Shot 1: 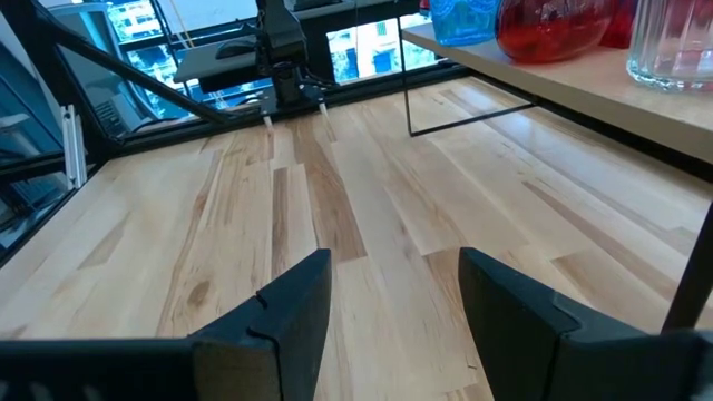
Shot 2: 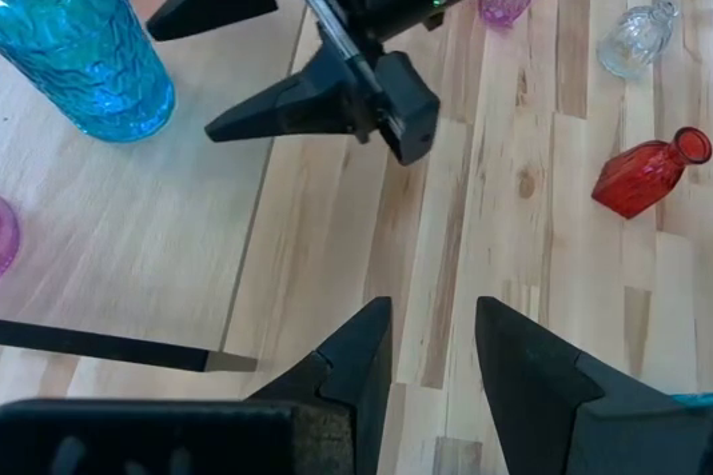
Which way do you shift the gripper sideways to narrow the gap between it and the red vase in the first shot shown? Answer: Right.
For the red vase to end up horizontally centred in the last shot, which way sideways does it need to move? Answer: Left.
